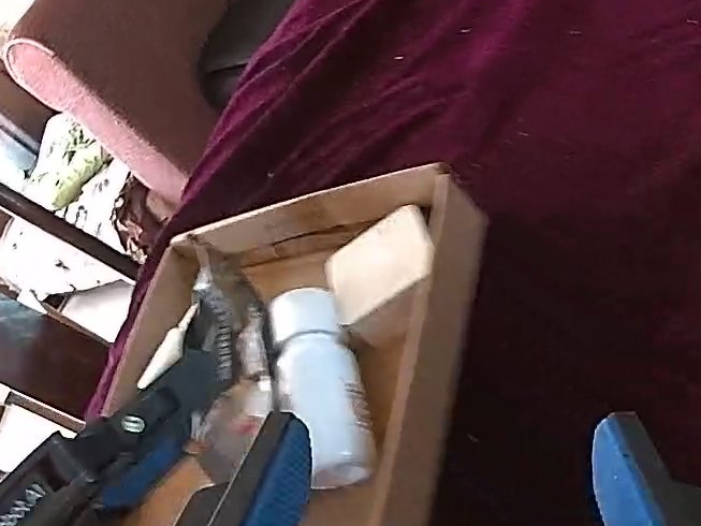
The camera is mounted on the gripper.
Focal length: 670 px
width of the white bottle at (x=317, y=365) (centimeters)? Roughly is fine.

The width of the white bottle at (x=317, y=365) is 3 cm.

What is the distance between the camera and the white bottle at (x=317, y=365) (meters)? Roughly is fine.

The white bottle at (x=317, y=365) is at a depth of 0.25 m.

